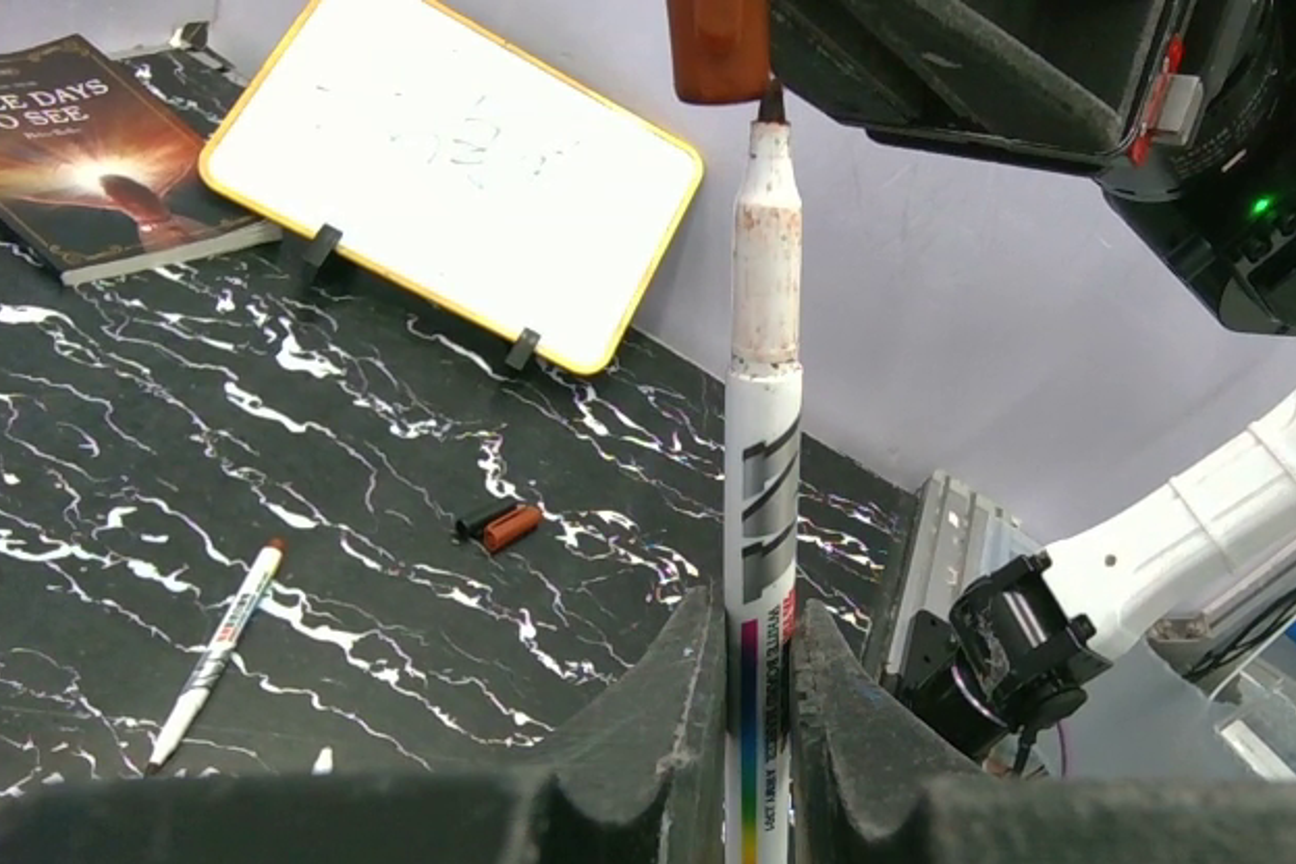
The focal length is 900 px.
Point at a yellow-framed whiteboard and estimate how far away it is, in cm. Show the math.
Location: (503, 192)
Opposite edges: (264, 65), (656, 265)
Apparent span = sqrt((656 - 264)^2 + (265 - 65)^2) = 440 px
True span: about 29.9 cm
Distance from the camera = focal length * true span / apparent span = 900 * 29.9 / 440 = 61.2 cm
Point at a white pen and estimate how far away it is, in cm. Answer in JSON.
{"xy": [246, 601], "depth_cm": 43.4}
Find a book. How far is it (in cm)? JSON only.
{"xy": [44, 133], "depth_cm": 57.1}
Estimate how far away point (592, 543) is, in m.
0.576
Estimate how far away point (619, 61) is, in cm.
68.9
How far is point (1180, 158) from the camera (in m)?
0.225
